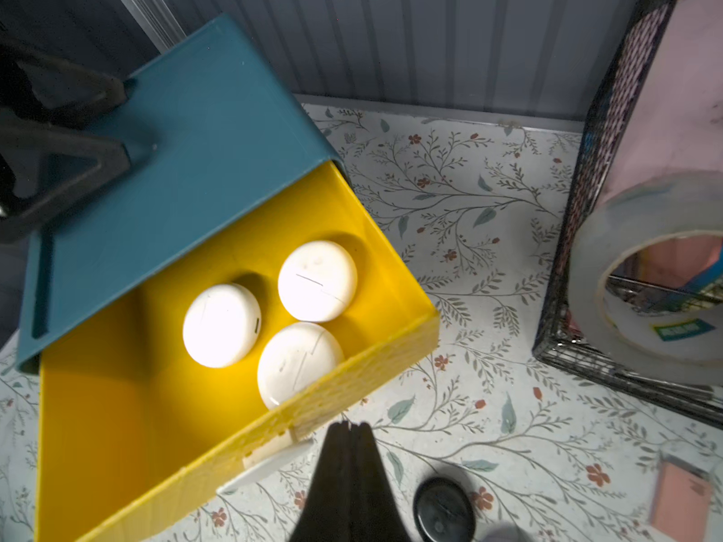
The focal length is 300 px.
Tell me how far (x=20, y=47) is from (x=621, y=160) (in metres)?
0.419

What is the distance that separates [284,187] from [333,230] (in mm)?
65

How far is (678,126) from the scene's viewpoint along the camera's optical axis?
213mm

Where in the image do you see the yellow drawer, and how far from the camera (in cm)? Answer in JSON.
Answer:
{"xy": [119, 421], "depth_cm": 17.6}

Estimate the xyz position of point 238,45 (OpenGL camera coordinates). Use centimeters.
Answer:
(-8.8, 15.0, -21.1)

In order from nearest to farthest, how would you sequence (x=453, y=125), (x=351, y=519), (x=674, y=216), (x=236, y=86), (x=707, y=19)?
(x=351, y=519)
(x=674, y=216)
(x=236, y=86)
(x=707, y=19)
(x=453, y=125)

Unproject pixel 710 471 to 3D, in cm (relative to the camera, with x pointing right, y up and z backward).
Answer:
(25.7, -13.8, -23.5)

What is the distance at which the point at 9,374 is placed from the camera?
17.68 inches

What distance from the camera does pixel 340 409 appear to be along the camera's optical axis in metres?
0.153

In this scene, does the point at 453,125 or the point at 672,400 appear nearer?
the point at 672,400

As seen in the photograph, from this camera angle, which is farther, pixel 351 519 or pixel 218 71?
pixel 218 71

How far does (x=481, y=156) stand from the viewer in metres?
0.397

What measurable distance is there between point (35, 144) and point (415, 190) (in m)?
0.350

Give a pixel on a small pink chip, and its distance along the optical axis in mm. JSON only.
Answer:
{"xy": [679, 498], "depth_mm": 226}

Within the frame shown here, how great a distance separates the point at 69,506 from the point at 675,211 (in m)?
0.323

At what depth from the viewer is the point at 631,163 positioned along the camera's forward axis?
224 mm

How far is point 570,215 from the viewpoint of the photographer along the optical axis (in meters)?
0.321

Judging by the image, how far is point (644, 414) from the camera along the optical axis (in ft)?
0.841

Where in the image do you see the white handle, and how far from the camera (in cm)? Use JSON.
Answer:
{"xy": [269, 462], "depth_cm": 12.8}

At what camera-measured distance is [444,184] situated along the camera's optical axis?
1.293ft
